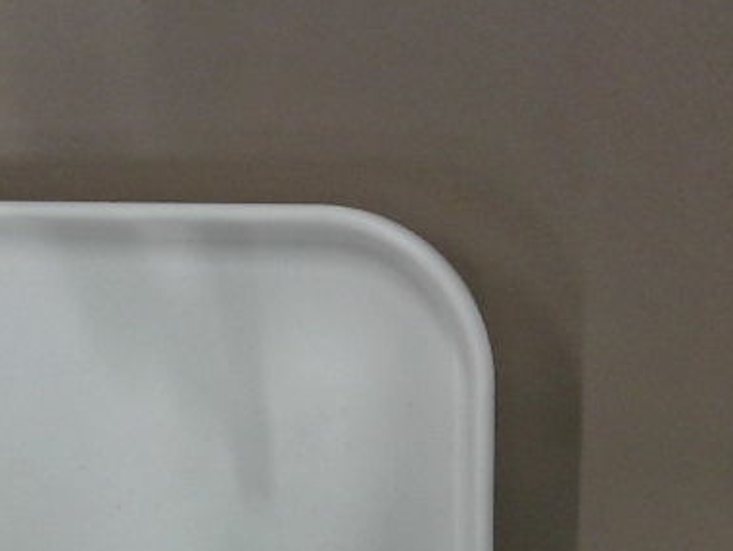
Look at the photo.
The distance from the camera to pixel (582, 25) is 16.2 centimetres.
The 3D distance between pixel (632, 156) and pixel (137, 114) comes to 10.3 centimetres.
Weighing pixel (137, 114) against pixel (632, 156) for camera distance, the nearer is pixel (632, 156).
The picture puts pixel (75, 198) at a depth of 20.2 centimetres.
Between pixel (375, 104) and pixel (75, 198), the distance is 7.4 centimetres.
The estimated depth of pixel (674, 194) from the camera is 16.4 centimetres.
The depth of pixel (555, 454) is 18.2 centimetres.
